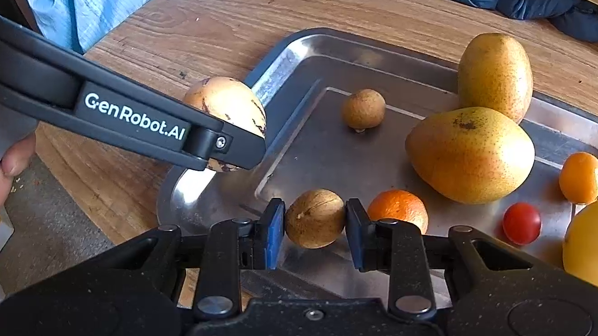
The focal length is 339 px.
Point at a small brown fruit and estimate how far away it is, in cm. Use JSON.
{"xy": [315, 218], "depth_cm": 13.0}
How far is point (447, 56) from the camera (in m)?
0.269
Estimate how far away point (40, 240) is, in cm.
89.5
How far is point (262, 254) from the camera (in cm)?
10.1
